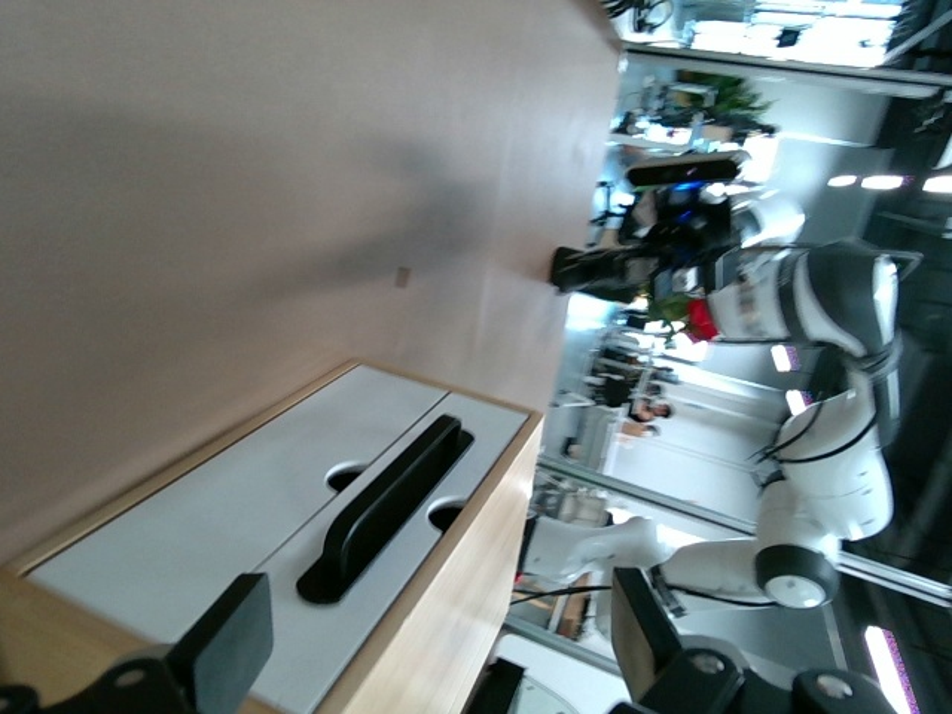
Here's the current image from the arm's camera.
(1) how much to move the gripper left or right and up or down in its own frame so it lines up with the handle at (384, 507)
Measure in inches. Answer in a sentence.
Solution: The sideways and vertical offset from the gripper's axis to the handle at (384, 507) is 2.0 in to the left and 1.9 in down.
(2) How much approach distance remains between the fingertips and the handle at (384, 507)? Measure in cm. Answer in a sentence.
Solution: Measured along the approach axis, the fingertips are short of the handle at (384, 507) by 20.0 cm.
